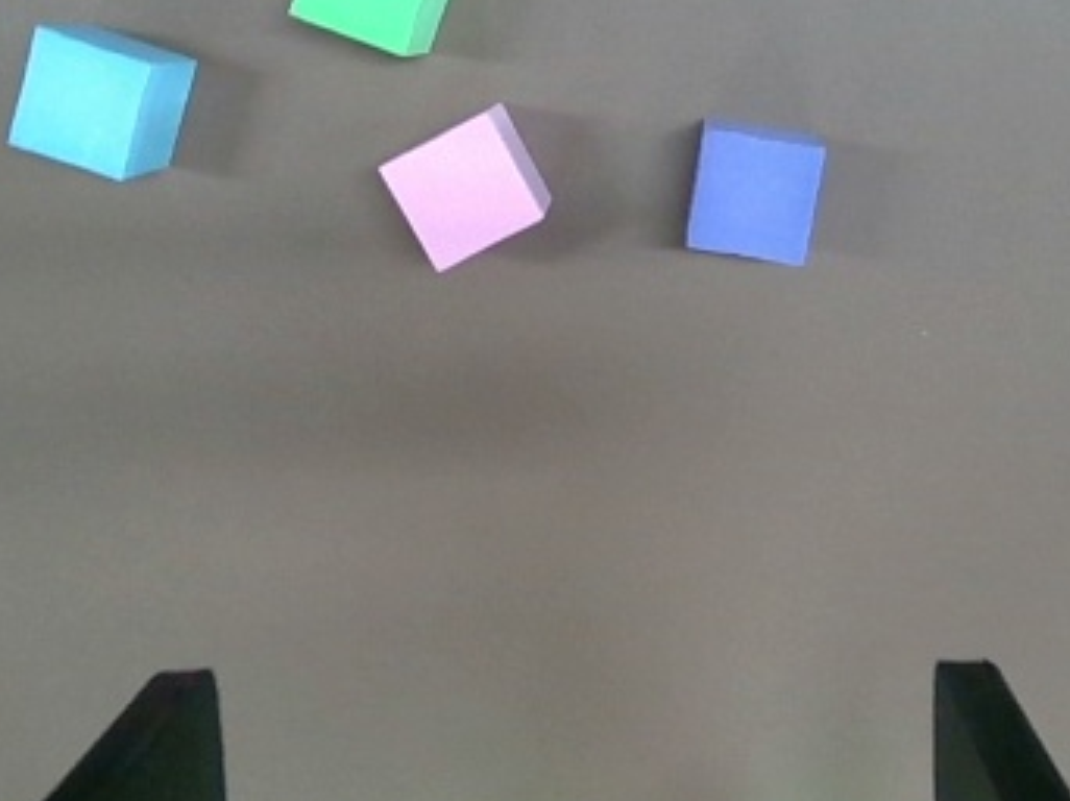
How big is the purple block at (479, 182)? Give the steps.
True size ~ 6.8 cm
Endpoints: (408, 220), (530, 157)
Size in the image = sqrt((530 - 408)**2 + (220 - 157)**2) = 137 px
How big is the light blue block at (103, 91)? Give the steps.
True size ~ 6.8 cm
Endpoints: (83, 168), (119, 35)
Size in the image = sqrt((119 - 83)**2 + (168 - 35)**2) = 138 px
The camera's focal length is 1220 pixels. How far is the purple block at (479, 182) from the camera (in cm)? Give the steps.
Depth = focal length * true size / size in the image = 1220 * 6.8 / 137 = 60.6 cm
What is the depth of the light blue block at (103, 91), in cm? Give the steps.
Depth = focal length * true size / size in the image = 1220 * 6.8 / 138 = 60.1 cm
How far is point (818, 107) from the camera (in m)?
0.644
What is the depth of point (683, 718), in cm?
71.7
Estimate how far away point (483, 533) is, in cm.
69.6
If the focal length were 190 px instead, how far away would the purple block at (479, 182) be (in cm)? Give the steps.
Depth = focal length * true size / size in the image = 190 * 6.8 / 137 = 9.4 cm
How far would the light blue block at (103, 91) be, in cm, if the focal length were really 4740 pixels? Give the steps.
Depth = focal length * true size / size in the image = 4740 * 6.8 / 138 = 233.6 cm
